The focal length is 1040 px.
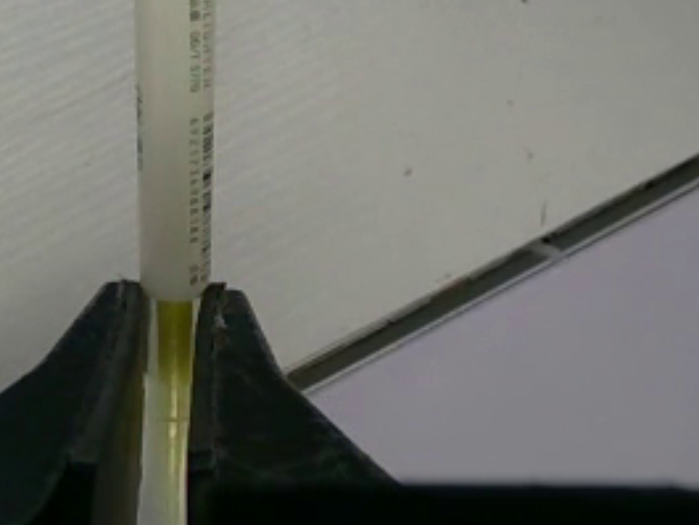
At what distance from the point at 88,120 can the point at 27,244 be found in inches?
1.41

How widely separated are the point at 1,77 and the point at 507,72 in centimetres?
14.2

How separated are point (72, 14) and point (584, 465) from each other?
20.7 centimetres

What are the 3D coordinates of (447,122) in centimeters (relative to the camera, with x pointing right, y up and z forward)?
(2.7, 4.0, 29.9)

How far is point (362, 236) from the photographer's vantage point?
296 millimetres

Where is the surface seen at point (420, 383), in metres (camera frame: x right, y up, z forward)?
(0.020, -0.035, 0.310)

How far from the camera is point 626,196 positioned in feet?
1.073

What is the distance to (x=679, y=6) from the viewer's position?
319 mm

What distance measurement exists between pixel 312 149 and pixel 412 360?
0.069 metres

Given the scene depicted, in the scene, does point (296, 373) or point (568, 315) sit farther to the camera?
point (568, 315)

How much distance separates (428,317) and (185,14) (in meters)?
0.198

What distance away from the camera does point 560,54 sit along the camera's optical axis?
0.307 metres

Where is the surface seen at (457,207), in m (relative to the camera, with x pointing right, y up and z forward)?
(0.030, 0.016, 0.305)

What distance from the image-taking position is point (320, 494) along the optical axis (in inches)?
1.36

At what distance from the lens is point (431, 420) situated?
1.029 feet

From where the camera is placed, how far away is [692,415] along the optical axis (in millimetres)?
349

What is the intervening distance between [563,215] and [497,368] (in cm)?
5.0

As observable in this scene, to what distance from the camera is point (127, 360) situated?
0.112m

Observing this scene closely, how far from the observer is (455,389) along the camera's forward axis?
314mm

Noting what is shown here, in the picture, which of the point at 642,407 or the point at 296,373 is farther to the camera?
the point at 642,407
